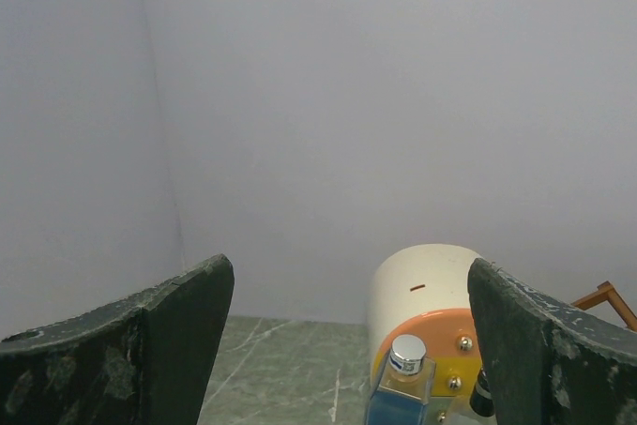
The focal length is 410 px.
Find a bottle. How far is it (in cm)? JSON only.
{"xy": [403, 380], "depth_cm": 38.4}
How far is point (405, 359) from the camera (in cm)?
37.6
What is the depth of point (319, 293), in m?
0.80
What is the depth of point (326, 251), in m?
0.75
